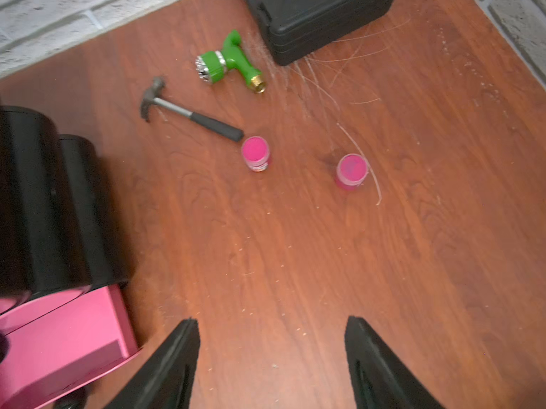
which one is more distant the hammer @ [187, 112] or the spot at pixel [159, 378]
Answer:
I'd go with the hammer @ [187, 112].
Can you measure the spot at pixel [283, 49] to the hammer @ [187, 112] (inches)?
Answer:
~6.3 in
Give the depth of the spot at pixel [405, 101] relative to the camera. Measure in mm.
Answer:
Approximately 337 mm.
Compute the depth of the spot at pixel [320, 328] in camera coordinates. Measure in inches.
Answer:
It's about 11.1 in away.
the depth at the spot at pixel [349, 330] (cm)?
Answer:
Estimated at 9.8 cm.
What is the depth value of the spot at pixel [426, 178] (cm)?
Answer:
Estimated at 30.8 cm.
